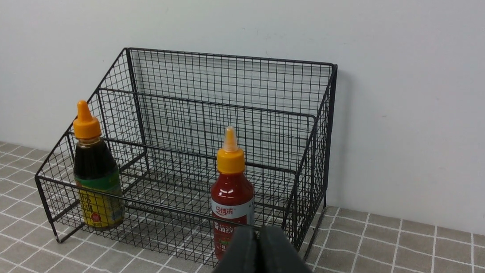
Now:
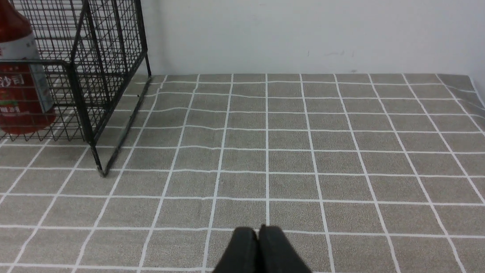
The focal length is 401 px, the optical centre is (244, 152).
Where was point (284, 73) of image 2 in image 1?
[454, 229]
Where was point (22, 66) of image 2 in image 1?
[242, 220]
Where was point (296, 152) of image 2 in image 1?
out of view
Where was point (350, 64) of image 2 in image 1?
out of view
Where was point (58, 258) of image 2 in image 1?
out of view
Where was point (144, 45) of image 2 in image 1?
[325, 184]
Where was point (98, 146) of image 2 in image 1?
out of view
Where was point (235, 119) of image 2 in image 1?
out of view
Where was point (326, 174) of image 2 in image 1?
out of view
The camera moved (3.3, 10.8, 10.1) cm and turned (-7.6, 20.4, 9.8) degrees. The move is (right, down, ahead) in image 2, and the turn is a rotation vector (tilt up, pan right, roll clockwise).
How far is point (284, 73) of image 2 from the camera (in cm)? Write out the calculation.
Same point in image 1: (454, 229)
Lens distortion: small
With the camera's turn undone = (454, 229) rotated by (7.6, -20.4, -9.8) degrees = (298, 148)
Parallax in y = 148 − 73 = 75 px
Pixels from centre = 148 − 152 = -4 px
Depth = (focal length × move down − pixels from centre × move ahead) / parallax = (401 × 10.8 − (-4) × 10.1) / 75 = (4330.8 − (-40.4)) / 75 = 4371.2 / 75 = 58.3 cm
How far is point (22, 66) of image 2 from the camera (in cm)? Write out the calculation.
Same point in image 1: (242, 220)
Lens distortion: small
With the camera's turn undone = (242, 220) rotated by (7.6, -20.4, -9.8) degrees = (102, 180)
Parallax in y = 180 − 66 = 114 px
Pixels from centre = 180 − 152 = 28 px
Depth = (focal length × move down − pixels from centre × move ahead) / parallax = (401 × 10.8 − 28 × 10.1) / 114 = (4330.8 − 282.8) / 114 = 4048 / 114 = 35.5 cm
